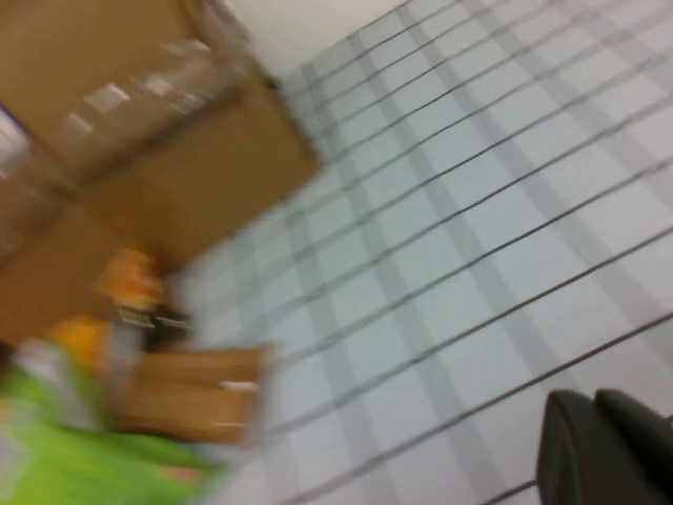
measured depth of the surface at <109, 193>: 42.0 centimeters
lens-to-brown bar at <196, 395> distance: 36.5 centimeters
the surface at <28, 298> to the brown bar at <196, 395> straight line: 17.1 centimeters
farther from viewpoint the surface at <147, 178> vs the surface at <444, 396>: The surface at <147, 178>
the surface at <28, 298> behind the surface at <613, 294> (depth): 16.3 centimeters
